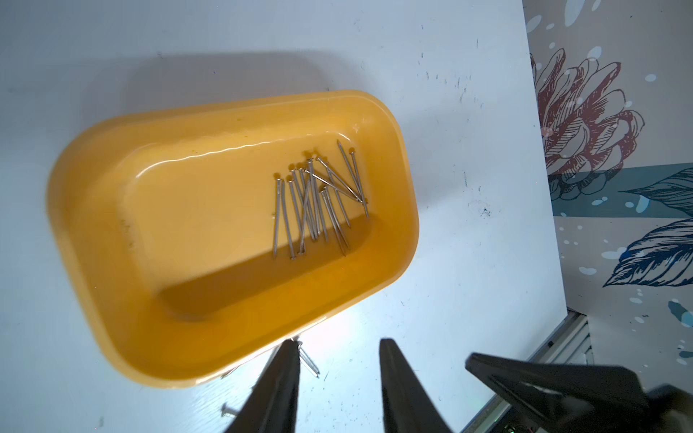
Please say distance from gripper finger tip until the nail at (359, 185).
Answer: roughly 19.9 cm
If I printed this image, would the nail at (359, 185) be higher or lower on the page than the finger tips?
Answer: higher
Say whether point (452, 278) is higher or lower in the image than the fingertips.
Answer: higher
